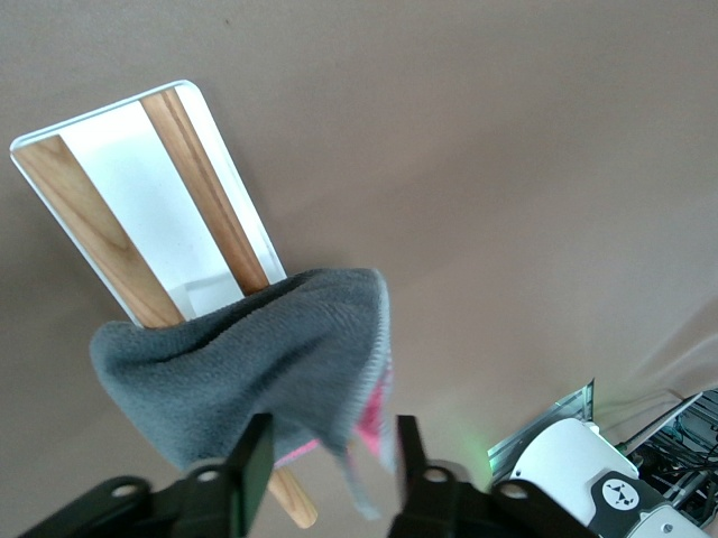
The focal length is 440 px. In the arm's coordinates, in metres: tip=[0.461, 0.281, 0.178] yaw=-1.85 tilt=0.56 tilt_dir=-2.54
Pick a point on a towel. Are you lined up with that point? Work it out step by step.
Towel: at (297, 352)
Going straight down, the gripper lands at: (335, 438)
Error right in the image ≈ -0.002 m
Error up in the image ≈ 0.018 m
Image right, in the arm's axes = (cos(yaw), sin(yaw)) = (cos(-1.85), sin(-1.85)) = (-0.276, -0.961)
Image up, in the arm's axes = (-sin(yaw), cos(yaw)) = (0.961, -0.276)
Move = error right · image right + error up · image up = -0.002 · (-0.276, -0.961) + 0.018 · (0.961, -0.276) = (0.018, -0.003) m
New position = tip + move = (0.461, 0.281) + (0.018, -0.003) = (0.479, 0.278) m
Distance to move = √(0.018² + (-0.003)²) = 0.018 m
Lined up (within 0.02 m)? 0.018 < 0.02, so yes
